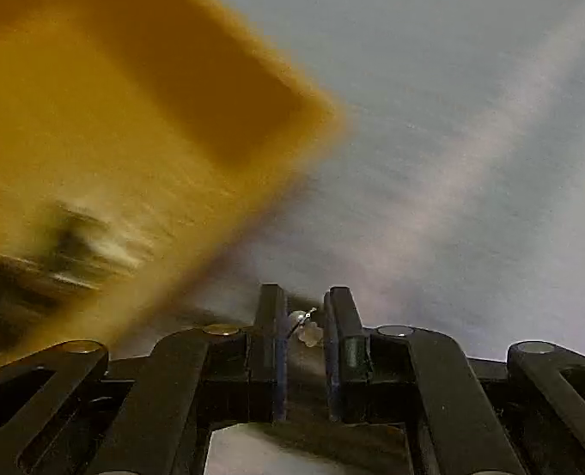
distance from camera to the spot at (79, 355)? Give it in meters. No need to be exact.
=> Roughly 0.09 meters.
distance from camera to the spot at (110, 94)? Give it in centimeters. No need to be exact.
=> I'd estimate 35 centimeters.
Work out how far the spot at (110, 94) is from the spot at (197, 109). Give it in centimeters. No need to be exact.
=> I'd say 5 centimeters.
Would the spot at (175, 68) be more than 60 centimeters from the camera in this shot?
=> no
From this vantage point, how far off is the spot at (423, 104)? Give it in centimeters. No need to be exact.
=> Looks like 44 centimeters.
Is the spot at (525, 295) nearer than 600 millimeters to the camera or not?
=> yes
